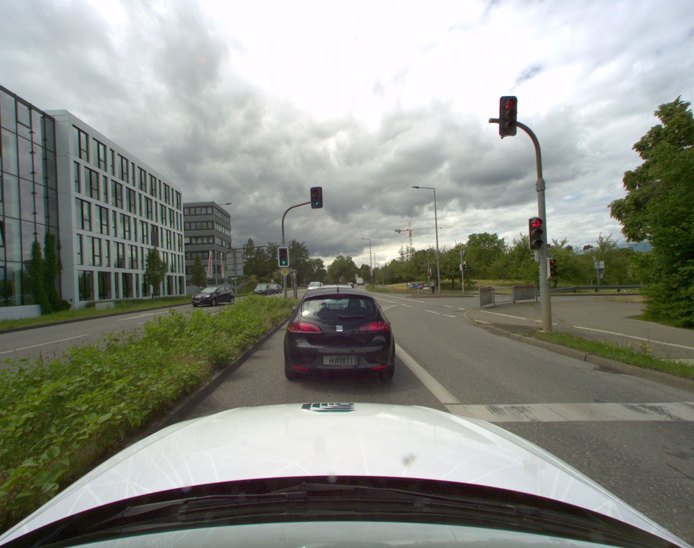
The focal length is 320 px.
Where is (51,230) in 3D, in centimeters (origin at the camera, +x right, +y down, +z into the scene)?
(-2788, -401, 2821)

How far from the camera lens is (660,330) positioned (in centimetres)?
975

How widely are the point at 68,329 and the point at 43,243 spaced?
2373 centimetres

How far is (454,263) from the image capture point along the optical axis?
149 ft

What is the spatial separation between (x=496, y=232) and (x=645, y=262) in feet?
183

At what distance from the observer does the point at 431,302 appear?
22663 mm

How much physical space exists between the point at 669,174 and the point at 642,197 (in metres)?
11.4

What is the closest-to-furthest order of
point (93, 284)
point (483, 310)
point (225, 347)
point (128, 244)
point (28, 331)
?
point (225, 347) → point (28, 331) → point (483, 310) → point (93, 284) → point (128, 244)

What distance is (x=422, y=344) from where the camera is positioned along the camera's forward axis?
7.94 metres

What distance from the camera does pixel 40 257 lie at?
26.2 meters

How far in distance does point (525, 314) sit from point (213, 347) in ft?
43.8

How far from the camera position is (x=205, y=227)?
75.4 meters

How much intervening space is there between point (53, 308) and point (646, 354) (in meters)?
38.3

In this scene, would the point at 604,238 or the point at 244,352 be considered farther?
the point at 604,238

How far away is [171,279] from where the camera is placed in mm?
48548

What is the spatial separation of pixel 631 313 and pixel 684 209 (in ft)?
17.0

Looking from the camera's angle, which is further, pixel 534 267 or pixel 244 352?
pixel 534 267

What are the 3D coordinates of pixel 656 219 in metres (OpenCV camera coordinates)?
(9.72, -1.69, 11.00)

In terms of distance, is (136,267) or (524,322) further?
(136,267)

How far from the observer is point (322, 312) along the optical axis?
17.5 feet

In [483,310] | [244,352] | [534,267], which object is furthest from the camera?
[534,267]

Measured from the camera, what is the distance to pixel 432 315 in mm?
14836

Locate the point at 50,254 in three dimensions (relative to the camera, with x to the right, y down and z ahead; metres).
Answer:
(-26.93, -1.76, 27.11)
